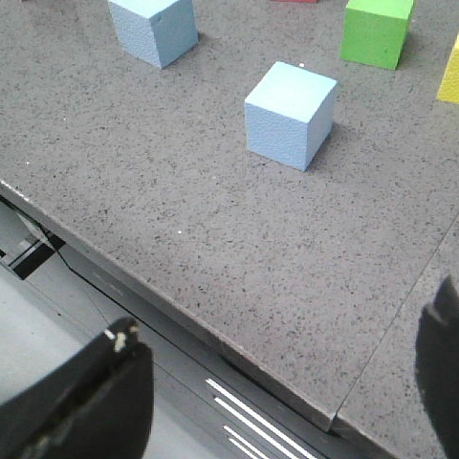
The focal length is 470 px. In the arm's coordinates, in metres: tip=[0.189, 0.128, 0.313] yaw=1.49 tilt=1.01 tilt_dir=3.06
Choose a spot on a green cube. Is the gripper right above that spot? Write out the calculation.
Green cube: pixel (376, 24)
Spot straight below the gripper: below the picture
Error right in the picture ≈ 0.100 m
Error up in the picture ≈ 0.391 m
Picture right, in the arm's axes = (cos(yaw), sin(yaw)) = (cos(1.49), sin(1.49)) = (0.081, 0.997)
Picture up, in the arm's axes = (-sin(yaw), cos(yaw)) = (-0.997, 0.081)
Move = error right * picture right + error up * picture up = 0.100 * (0.081, 0.997) + 0.391 * (-0.997, 0.081) = (-0.382, 0.131) m
Goal = tip + move = (0.189, 0.128) + (-0.382, 0.131) = (-0.193, 0.259) m
Distance to move = sqrt((-0.382)^2 + 0.131^2) = 0.404 m
Lined up (within 0.02 m)? 0.404 >= 0.02, so no
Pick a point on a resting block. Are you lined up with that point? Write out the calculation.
Resting block: pixel (289, 105)
Spot straight below the gripper: below the picture
Error right in the picture ≈ 0.010 m
Error up in the picture ≈ 0.262 m
Picture right, in the arm's axes = (cos(yaw), sin(yaw)) = (cos(1.49), sin(1.49)) = (0.081, 0.997)
Picture up, in the arm's axes = (-sin(yaw), cos(yaw)) = (-0.997, 0.081)
Move = error right * picture right + error up * picture up = 0.010 * (0.081, 0.997) + 0.262 * (-0.997, 0.081) = (-0.260, 0.031) m
Goal = tip + move = (0.189, 0.128) + (-0.260, 0.031) = (-0.071, 0.159) m
Distance to move = sqrt((-0.260)^2 + 0.031^2) = 0.262 m
Lined up (within 0.02 m)? 0.262 >= 0.02, so no
